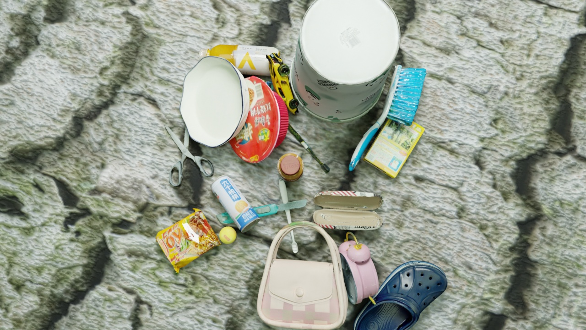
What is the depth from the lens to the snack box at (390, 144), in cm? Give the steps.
Opposite edges: (415, 122), (384, 173)
Physical size parallel to the image plane ≈ 14.2 cm
Size in the image = √((415 − 384)² + (173 − 122)²) = 60 px
Focal length ≈ 420 px
Distance from the camera = focal length × physical size / size in the image = 420 × 14.2 / 60 = 99.4 cm
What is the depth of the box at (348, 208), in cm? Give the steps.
Opposite edges: (313, 218), (382, 219)
Physical size parallel to the image plane ≈ 16.0 cm
Size in the image = √((382 − 313)² + (219 − 218)²) = 69 px
Distance from the camera = focal length × physical size / size in the image = 420 × 16.0 / 69 = 97.4 cm
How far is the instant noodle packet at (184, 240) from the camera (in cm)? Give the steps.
Opposite edges: (165, 254), (210, 225)
Physical size parallel to the image plane ≈ 12.7 cm
Size in the image = √((210 − 165)² + (254 − 225)²) = 54 px
Distance from the camera = focal length × physical size / size in the image = 420 × 12.7 / 54 = 98.8 cm
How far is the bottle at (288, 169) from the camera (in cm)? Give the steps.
Opposite edges: (290, 153), (290, 181)
Physical size parallel to the image plane ≈ 6.3 cm
Size in the image = 181 − 153 = 28 px
Distance from the camera = focal length × physical size / size in the image = 420 × 6.3 / 28 = 94.5 cm
